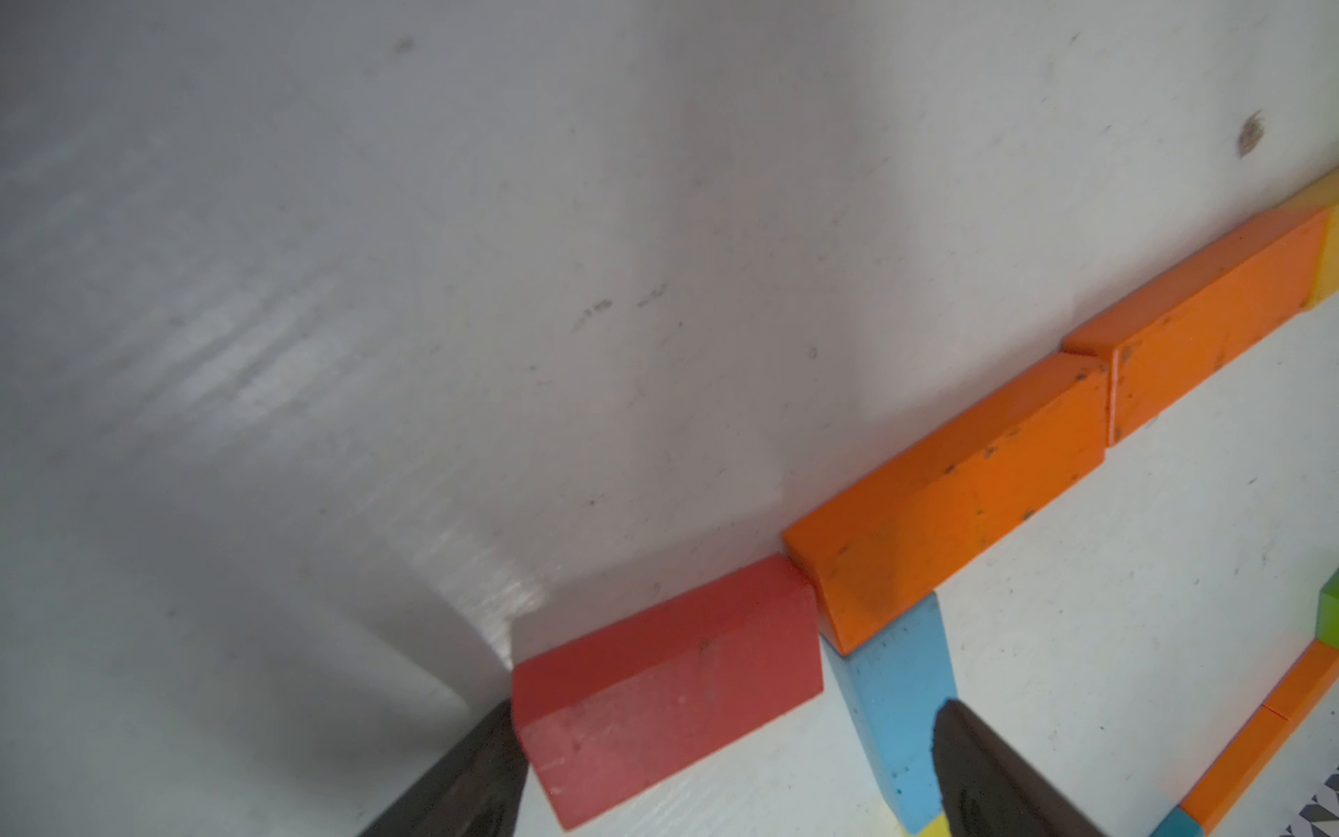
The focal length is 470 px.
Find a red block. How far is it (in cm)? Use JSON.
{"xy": [648, 692], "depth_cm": 9.0}
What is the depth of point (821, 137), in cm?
8.2
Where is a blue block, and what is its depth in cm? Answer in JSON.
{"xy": [895, 678], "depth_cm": 12.0}
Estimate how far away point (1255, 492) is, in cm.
20.7
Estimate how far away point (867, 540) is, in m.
0.10
